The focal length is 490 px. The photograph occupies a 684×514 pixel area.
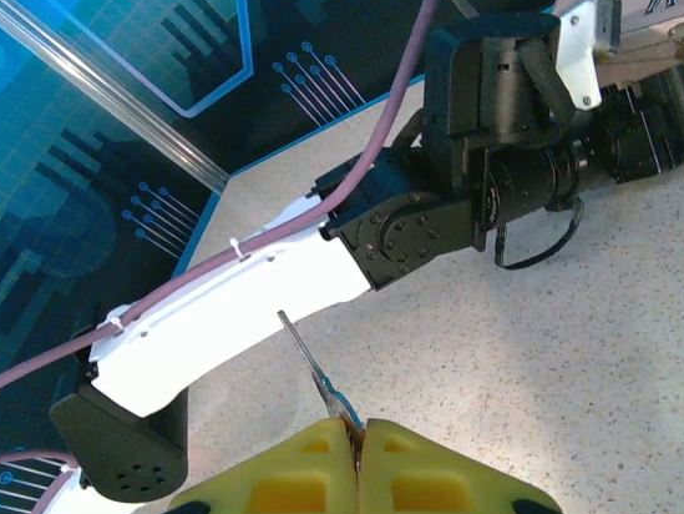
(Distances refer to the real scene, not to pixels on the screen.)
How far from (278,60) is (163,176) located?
1.236 feet

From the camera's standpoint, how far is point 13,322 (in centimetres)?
78.9

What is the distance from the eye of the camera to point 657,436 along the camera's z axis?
294mm

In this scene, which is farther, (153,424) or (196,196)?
(196,196)

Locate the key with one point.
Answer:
(310,362)

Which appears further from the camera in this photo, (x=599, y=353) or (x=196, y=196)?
(x=196, y=196)

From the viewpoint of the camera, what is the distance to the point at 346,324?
548mm

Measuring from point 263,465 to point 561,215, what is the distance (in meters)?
0.424

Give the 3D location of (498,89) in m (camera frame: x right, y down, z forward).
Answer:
(0.084, -0.090, 0.261)

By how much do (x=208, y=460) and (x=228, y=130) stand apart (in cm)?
67.0

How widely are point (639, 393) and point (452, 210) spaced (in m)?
0.179

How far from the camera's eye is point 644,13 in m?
0.383

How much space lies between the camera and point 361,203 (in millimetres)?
288

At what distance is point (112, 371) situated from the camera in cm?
30.2

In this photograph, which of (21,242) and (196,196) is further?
(196,196)

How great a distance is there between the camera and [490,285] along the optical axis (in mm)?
446

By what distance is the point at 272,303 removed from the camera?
0.305m

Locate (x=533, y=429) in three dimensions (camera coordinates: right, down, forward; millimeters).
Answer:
(139, 125, 346)
